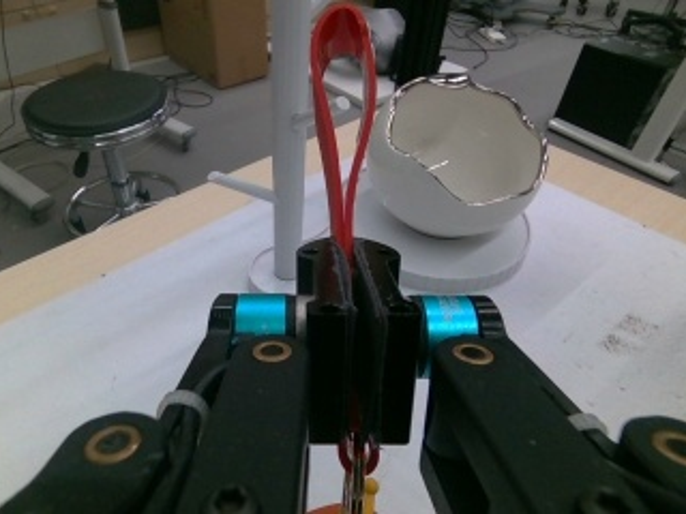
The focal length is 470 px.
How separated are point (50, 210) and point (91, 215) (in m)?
0.17

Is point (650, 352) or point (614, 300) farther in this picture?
point (614, 300)

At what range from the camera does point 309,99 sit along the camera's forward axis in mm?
253

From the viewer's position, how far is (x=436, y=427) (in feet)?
0.26

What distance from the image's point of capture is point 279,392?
63 millimetres

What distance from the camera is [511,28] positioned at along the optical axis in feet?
10.30

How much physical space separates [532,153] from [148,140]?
5.460 ft

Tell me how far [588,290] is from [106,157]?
1091 mm

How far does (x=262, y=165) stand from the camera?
1.647 ft

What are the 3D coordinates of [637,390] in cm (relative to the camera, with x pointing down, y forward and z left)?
(8.5, 31.3, -18.6)

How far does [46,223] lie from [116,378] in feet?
4.28

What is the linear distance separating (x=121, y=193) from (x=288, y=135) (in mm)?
1086

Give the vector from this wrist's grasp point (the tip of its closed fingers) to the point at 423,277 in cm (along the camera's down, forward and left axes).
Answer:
(0.8, 24.0, -6.0)

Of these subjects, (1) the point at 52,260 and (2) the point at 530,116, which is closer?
(1) the point at 52,260

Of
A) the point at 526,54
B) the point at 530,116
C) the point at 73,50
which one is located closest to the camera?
the point at 73,50

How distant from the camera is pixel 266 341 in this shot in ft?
0.24

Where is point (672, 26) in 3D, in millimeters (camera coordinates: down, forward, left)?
(-1506, 3245, -2133)

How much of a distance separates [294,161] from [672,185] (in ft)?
6.41

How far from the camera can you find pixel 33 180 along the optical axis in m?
1.45

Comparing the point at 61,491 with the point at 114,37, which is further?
the point at 114,37

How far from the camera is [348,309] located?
8.3 centimetres

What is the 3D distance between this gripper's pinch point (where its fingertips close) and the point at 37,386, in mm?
251

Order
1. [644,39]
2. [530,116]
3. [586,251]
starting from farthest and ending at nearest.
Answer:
1. [644,39]
2. [530,116]
3. [586,251]

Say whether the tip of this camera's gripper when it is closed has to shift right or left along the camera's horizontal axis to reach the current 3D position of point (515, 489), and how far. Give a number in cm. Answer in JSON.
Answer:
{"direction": "right", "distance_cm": 2.0}

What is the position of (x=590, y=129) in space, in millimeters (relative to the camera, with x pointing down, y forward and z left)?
(-508, 1943, -976)

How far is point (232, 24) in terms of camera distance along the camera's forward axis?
2007 millimetres

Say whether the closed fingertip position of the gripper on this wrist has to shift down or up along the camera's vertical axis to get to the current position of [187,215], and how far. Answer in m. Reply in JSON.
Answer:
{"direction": "up", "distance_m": 0.047}
